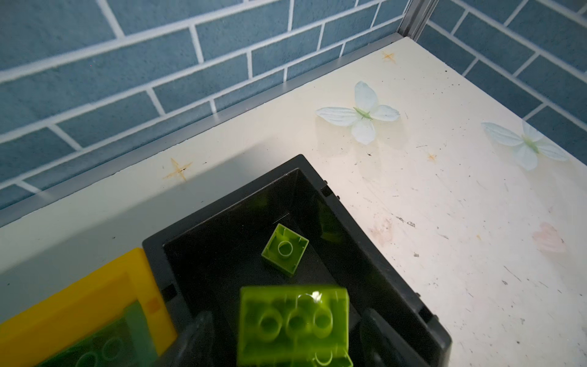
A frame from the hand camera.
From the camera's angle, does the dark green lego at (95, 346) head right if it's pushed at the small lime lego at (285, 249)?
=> Yes.
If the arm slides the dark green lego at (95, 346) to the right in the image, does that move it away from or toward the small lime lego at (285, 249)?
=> Toward.
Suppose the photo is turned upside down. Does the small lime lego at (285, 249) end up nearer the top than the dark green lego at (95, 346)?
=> No.
